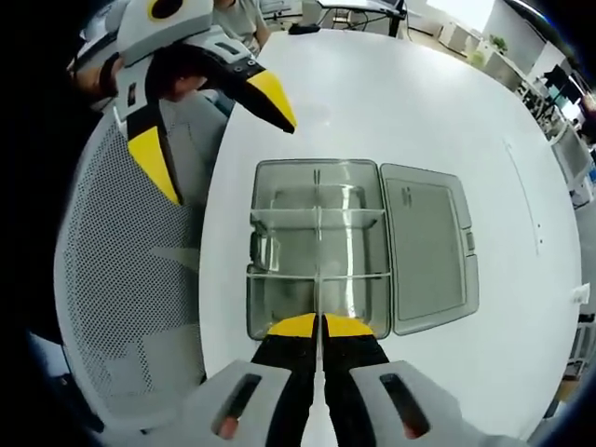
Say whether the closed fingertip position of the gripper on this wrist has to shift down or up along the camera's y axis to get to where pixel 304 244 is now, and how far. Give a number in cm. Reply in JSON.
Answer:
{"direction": "up", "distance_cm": 3.6}

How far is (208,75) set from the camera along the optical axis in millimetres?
103

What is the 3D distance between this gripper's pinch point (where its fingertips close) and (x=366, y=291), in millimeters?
74

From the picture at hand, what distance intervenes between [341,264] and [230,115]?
11.27 inches

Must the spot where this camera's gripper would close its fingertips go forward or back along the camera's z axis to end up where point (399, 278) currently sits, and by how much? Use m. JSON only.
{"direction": "forward", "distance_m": 0.035}

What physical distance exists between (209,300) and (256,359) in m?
0.16

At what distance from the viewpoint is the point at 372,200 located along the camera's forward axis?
19.6 centimetres

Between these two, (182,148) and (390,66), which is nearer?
(182,148)

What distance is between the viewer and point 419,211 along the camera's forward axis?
0.19 metres

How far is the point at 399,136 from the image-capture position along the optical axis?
0.808ft

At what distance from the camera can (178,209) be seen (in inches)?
8.07

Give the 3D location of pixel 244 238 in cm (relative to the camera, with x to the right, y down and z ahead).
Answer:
(-7.6, 1.4, 20.5)

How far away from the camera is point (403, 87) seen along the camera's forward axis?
289mm

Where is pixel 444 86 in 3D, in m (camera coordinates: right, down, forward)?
(0.322, -0.344, 0.307)

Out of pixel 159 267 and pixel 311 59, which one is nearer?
pixel 159 267

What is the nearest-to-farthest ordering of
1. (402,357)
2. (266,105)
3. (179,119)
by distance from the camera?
(266,105)
(402,357)
(179,119)

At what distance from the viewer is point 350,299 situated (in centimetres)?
18.6

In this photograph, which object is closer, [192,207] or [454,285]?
[454,285]

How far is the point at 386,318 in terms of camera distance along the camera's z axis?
0.15 m

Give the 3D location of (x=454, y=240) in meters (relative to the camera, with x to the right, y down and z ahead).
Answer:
(0.160, 0.017, 0.181)

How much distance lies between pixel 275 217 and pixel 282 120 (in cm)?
8.7

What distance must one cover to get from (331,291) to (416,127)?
27.6 cm

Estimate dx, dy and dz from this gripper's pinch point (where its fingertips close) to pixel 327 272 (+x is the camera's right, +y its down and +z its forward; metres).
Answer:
(0.002, -0.009, 0.066)

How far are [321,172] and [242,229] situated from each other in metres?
0.11

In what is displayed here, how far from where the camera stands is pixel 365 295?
0.612 ft

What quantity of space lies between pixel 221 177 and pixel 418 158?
10.54 inches

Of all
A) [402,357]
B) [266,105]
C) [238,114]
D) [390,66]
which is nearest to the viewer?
[266,105]
